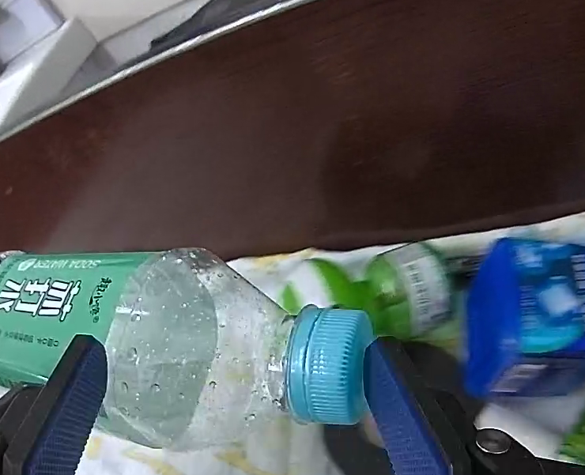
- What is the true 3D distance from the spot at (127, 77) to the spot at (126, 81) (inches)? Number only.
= 0.1
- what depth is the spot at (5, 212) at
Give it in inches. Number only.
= 11.9
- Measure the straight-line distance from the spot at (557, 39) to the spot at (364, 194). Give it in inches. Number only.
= 5.5
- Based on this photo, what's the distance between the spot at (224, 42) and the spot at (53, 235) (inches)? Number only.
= 7.9
